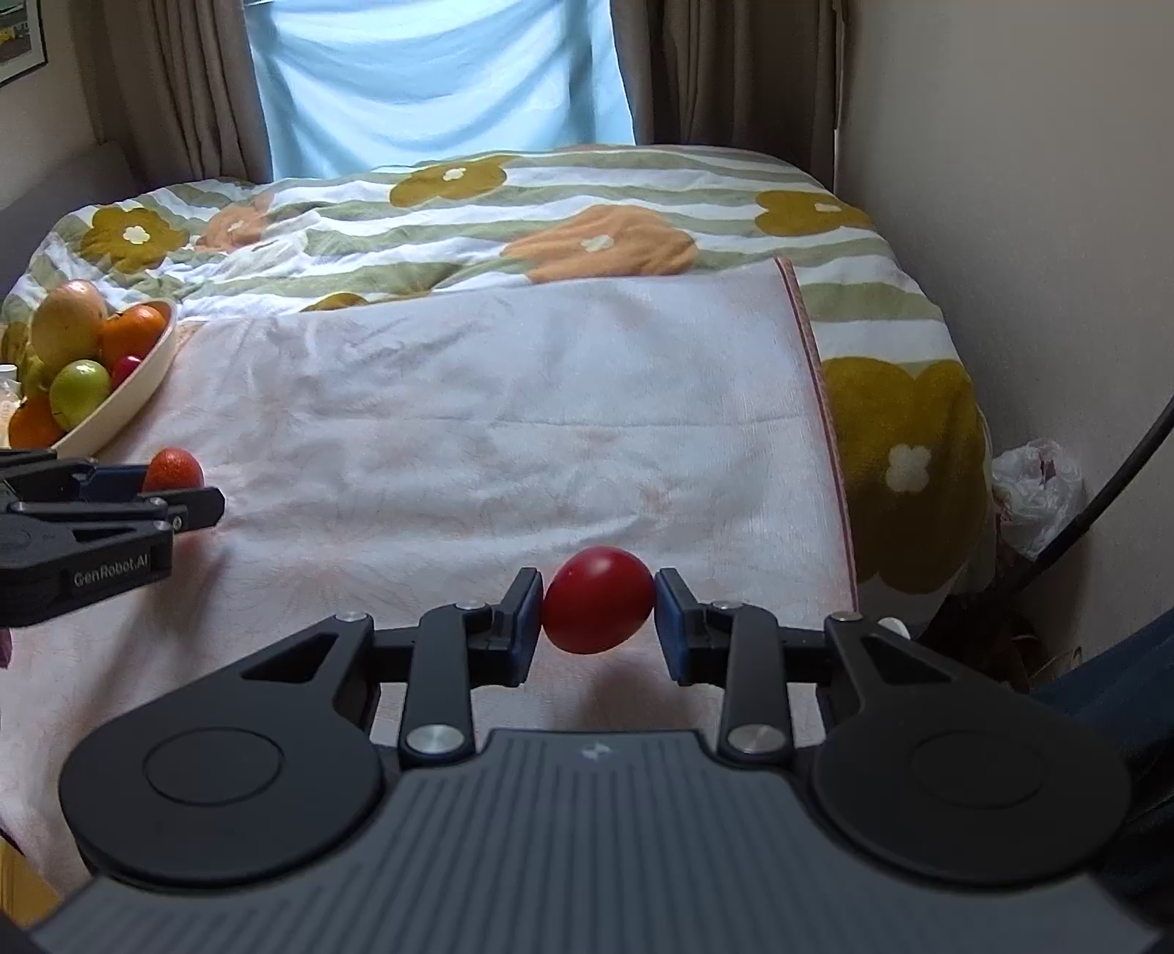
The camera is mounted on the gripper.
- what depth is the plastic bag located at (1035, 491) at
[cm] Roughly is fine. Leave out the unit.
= 51
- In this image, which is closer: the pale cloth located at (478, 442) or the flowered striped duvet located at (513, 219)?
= pale cloth
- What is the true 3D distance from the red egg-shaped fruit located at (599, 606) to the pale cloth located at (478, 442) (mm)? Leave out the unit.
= 135
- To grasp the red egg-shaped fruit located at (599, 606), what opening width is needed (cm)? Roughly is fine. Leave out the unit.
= 3
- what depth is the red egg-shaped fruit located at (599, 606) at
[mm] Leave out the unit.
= 133
